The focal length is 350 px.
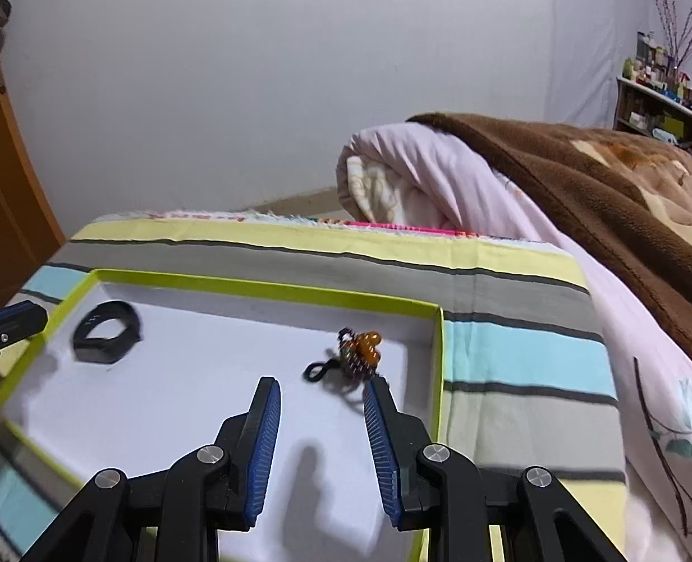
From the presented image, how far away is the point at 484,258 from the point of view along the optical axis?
264 mm

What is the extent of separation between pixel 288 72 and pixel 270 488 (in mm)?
1172

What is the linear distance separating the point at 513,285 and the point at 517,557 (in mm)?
215

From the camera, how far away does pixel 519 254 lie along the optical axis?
0.265 metres

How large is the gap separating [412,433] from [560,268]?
0.781 ft

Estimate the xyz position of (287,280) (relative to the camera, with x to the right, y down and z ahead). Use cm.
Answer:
(-4.4, -0.1, 26.2)

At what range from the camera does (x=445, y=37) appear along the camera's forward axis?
102.3cm

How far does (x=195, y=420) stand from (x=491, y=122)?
0.578 meters

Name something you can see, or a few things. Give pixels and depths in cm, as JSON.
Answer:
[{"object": "tray", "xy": [265, 287], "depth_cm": 21.2}]

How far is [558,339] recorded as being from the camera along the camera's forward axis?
7.82 inches

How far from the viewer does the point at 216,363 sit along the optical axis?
0.202 metres

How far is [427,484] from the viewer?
7.0cm

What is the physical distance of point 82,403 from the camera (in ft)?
0.570

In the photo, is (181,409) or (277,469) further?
(181,409)

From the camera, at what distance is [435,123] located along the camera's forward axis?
0.523m

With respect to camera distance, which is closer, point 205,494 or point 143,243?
point 205,494

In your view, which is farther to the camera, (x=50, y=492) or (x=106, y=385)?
(x=106, y=385)

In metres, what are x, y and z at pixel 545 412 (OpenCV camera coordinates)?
(0.114, 0.071, 0.161)
